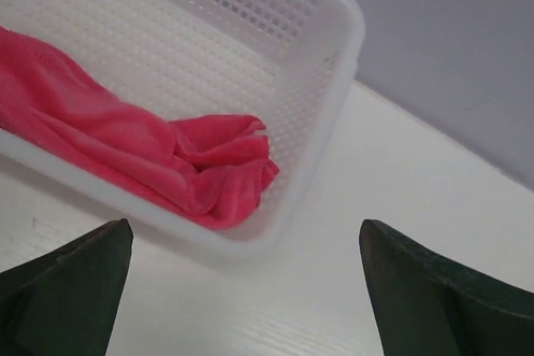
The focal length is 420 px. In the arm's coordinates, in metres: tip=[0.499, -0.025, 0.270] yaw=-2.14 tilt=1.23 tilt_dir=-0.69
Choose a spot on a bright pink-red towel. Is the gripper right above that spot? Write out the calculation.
Bright pink-red towel: at (205, 168)
Where the gripper would land: (164, 284)
Offset right in the image ≈ 0.022 m
Offset up in the image ≈ 0.094 m
Image right, in the arm's axes = (cos(yaw), sin(yaw)) = (cos(-2.14), sin(-2.14)) = (-0.539, -0.842)
Image up, in the arm's axes = (-sin(yaw), cos(yaw)) = (0.842, -0.539)
Move = offset right × image right + offset up × image up = 0.022 × (-0.539, -0.842) + 0.094 × (0.842, -0.539) = (0.067, -0.069) m
Goal = tip + move = (0.499, -0.025) + (0.067, -0.069) = (0.566, -0.094) m
Distance to move = √(0.067² + (-0.069)²) = 0.096 m
Lined up (within 0.02 m)? 0.096 ≥ 0.02, so no
